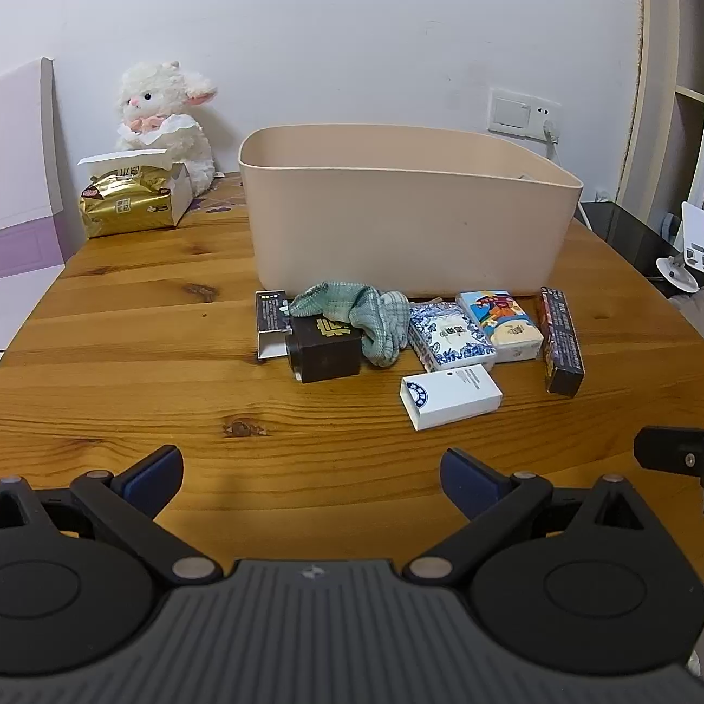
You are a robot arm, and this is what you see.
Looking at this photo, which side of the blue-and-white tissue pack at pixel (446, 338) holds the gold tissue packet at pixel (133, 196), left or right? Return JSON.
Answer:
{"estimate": "left"}
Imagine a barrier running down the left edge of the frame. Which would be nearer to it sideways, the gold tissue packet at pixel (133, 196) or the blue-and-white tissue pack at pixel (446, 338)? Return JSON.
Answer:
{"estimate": "the gold tissue packet"}
